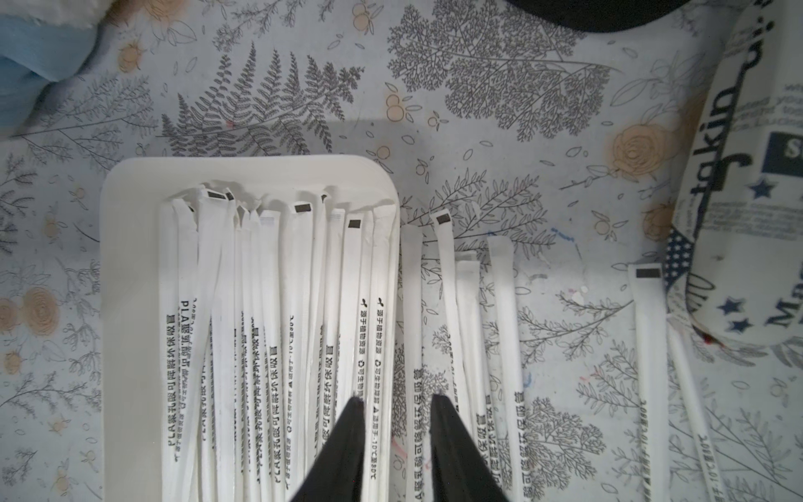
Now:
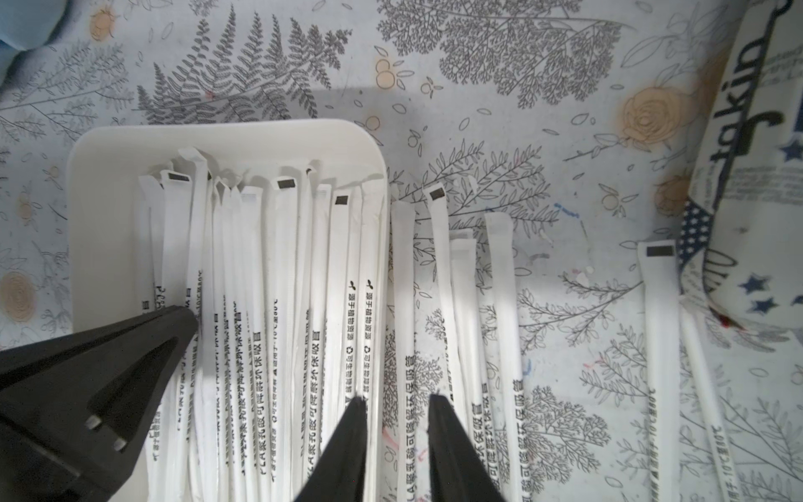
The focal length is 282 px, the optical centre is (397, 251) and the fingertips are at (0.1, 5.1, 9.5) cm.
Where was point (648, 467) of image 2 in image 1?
[641, 474]
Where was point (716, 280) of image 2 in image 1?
[697, 302]
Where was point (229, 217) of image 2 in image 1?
[248, 238]
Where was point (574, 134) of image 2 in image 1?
[568, 165]
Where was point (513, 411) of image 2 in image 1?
[515, 422]
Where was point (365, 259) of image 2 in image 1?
[376, 278]
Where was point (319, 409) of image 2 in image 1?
[332, 419]
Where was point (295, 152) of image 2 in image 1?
[311, 179]
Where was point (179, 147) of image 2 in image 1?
[206, 177]
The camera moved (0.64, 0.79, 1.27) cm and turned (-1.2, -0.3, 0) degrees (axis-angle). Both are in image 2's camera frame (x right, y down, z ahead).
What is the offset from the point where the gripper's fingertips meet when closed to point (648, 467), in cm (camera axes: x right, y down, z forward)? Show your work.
In image 1: (641, 474)
Lens distortion: small
With the camera's turn undone = (641, 474) rotated by (1.2, 0.3, 0) degrees = (640, 466)
Shift in x = 640 − 648 = -8 px, too small to triangulate
Depth ≈ 15.0 cm
Right of the camera ≈ 13.4 cm
Down from the camera ≈ 10.8 cm
Offset = (right, down, depth) − fingertips = (13.4, 10.8, 15.0) − (0.1, 5.1, 9.5) = (13.3, 5.7, 5.5) cm
Would closing now pinch that exact spot? no
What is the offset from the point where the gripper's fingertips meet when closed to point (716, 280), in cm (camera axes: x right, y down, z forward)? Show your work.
In image 1: (697, 302)
Lens distortion: small
With the camera's turn undone = (697, 302) rotated by (1.2, 0.3, 0) degrees = (699, 296)
Shift in x = 699 − 716 = -17 px
Pixels from centre = 699 − 397 = 302 px
Depth = (focal length × move right − pixels from centre × move ahead) / shift = (282 × 0.64 − 302 × 1.27) / (-17) = (180.48 − 383.54) / (-17) = -203.06 / (-17) = 11.9 cm
Right of the camera = (x − centre x) × depth / focal length = (716 − 397) × 11.9 / 282 = 13.5 cm
Down from the camera = (y − centre y) × depth / focal length = (280 − 251) × 11.9 / 282 = 1.2 cm
Offset = (right, down, depth) − fingertips = (13.5, 1.2, 11.9) − (0.1, 5.1, 9.5) = (13.4, -3.9, 2.4) cm
Would closing now pinch that exact spot? no
